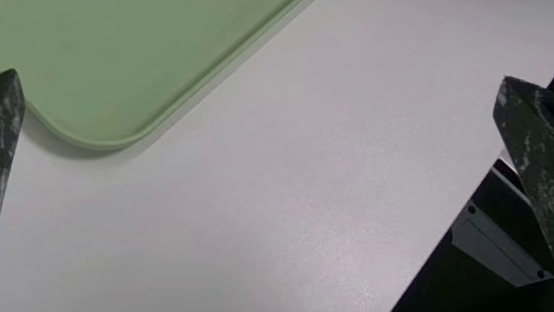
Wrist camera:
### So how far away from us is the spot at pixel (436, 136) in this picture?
37.0 cm.

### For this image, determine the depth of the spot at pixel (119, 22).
31.8 cm.

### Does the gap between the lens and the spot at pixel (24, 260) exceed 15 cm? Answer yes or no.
Yes.

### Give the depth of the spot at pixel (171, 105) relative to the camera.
31.3 cm.

